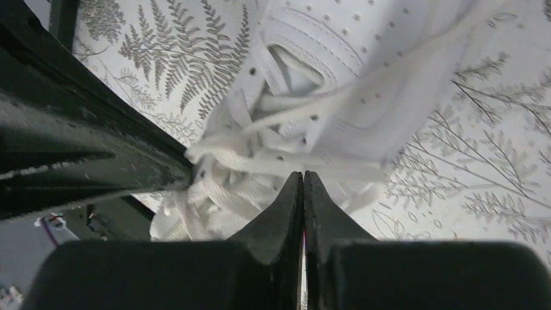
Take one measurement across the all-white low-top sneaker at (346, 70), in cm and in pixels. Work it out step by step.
Real size ≈ 9.4 cm
Opposite edges: (268, 6), (417, 128)
Size in pixels = sqrt((417 - 268)^2 + (128 - 6)^2) = 193 px
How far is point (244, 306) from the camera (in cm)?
3.6
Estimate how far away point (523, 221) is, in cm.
19.5
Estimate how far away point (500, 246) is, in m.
0.034
